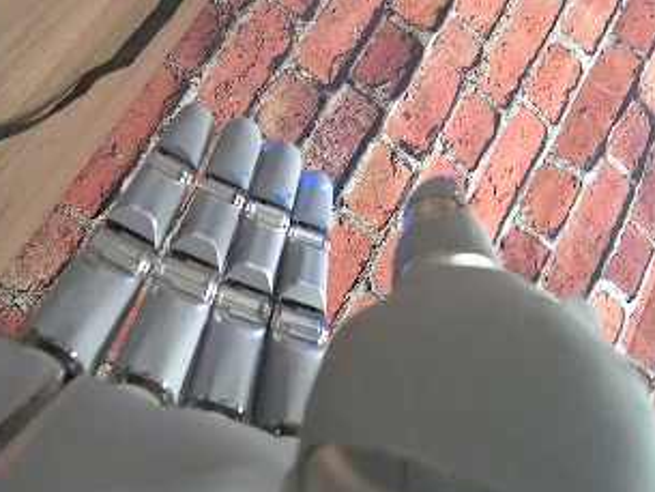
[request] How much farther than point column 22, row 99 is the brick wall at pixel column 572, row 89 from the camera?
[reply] Estimated 40.5 centimeters.
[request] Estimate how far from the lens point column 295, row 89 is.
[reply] Looks like 58.7 centimeters.
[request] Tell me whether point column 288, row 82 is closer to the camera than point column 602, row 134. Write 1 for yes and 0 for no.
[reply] 1
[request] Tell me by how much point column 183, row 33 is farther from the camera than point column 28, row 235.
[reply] That's about 11.0 centimeters.
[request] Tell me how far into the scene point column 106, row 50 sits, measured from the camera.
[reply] Estimated at 39.6 centimeters.
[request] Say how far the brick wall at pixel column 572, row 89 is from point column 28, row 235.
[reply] 70.1 centimeters
